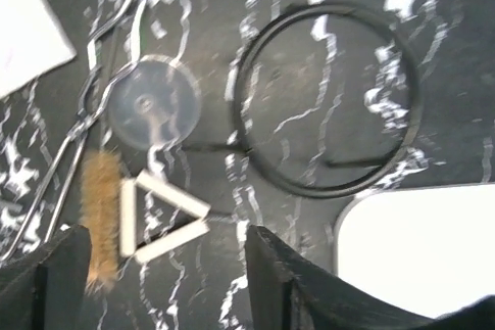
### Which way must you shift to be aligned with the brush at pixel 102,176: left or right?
left

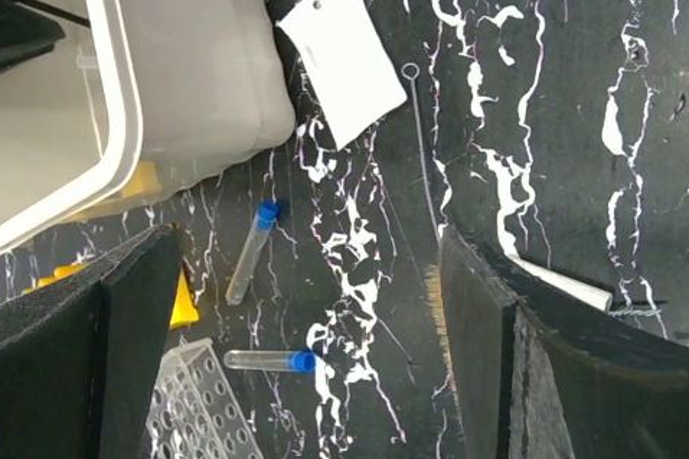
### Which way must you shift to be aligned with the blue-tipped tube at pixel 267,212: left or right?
left

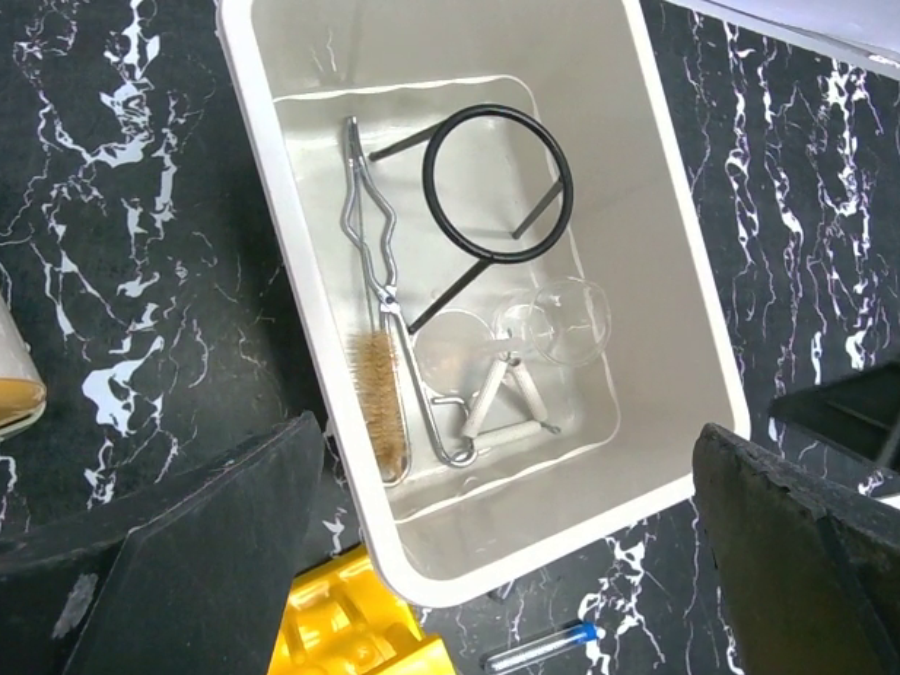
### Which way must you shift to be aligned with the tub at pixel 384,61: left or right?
left

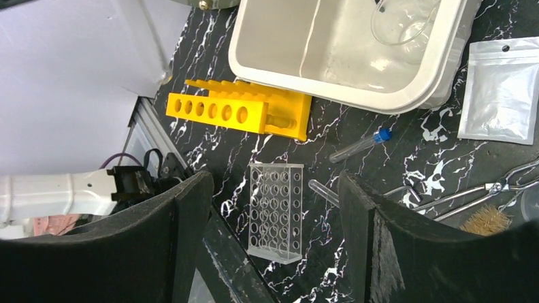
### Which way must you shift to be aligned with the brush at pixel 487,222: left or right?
right

